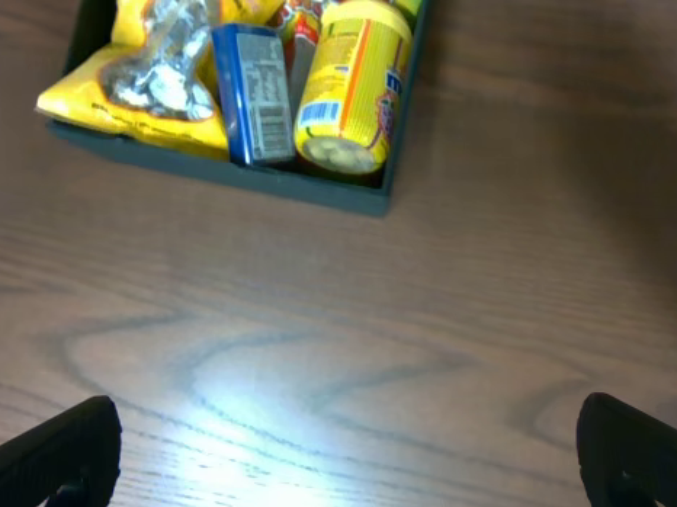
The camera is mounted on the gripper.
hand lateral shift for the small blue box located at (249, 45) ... Left 5.3cm.
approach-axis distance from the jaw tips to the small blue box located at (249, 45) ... 21.0cm.
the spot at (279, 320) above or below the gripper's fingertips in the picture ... Above.
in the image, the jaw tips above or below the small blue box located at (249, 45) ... Below.
